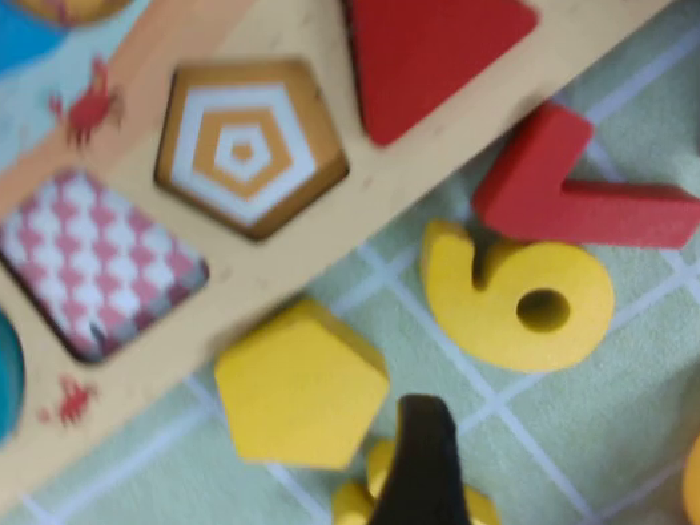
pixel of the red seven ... x=578, y=192
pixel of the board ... x=293, y=251
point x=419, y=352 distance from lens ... 171 millimetres
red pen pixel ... No red pen in this image
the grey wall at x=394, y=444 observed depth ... Not in frame
